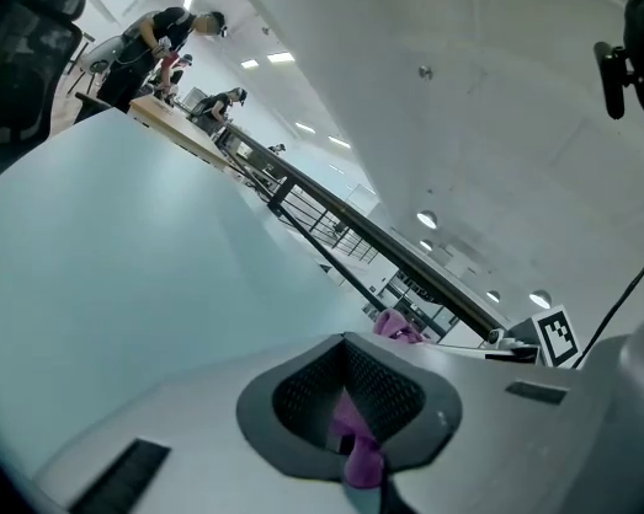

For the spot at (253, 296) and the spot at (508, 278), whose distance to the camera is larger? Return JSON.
{"value": "spot at (508, 278)"}
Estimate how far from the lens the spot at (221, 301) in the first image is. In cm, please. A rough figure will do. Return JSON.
{"value_cm": 27}
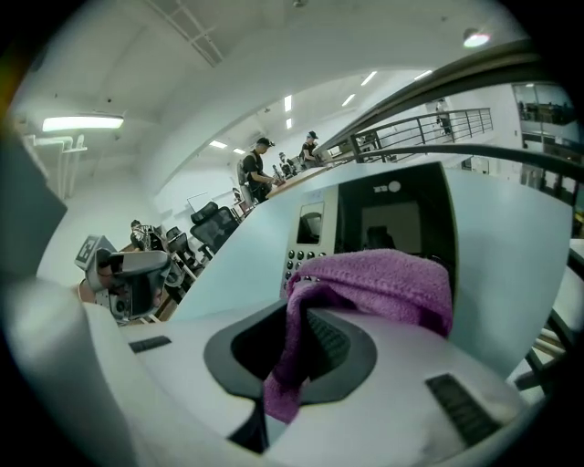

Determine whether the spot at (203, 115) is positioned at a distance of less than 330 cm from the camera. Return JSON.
{"value": true}
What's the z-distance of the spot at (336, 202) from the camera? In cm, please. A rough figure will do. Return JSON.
{"value_cm": 13}
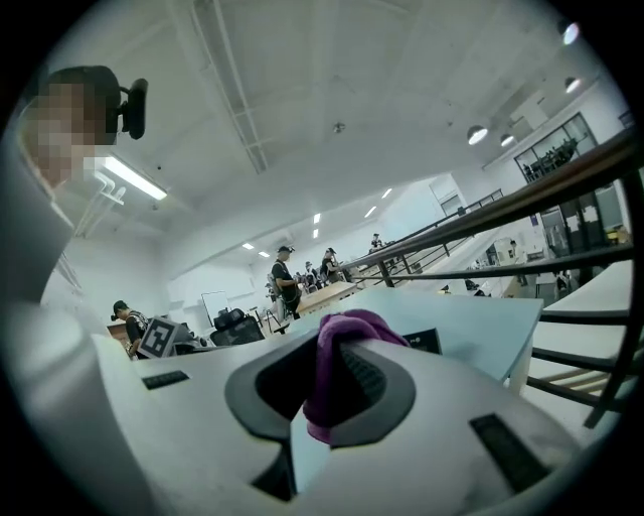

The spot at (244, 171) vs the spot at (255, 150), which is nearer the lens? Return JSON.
{"value": "spot at (255, 150)"}
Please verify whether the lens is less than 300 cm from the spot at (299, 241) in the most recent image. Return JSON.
{"value": false}
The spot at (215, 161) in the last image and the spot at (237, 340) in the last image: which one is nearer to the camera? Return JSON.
{"value": "spot at (237, 340) in the last image"}
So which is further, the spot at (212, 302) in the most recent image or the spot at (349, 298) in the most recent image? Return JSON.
{"value": "spot at (212, 302) in the most recent image"}
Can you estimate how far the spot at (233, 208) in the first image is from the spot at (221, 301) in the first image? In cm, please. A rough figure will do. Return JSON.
{"value_cm": 44}
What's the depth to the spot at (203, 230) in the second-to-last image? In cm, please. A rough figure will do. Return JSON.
{"value_cm": 137}
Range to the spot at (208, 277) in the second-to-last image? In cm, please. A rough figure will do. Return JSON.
{"value_cm": 35}
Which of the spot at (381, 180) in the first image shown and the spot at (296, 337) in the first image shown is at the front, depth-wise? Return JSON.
{"value": "spot at (296, 337) in the first image shown"}
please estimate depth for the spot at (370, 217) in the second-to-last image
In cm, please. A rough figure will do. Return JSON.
{"value_cm": 10}
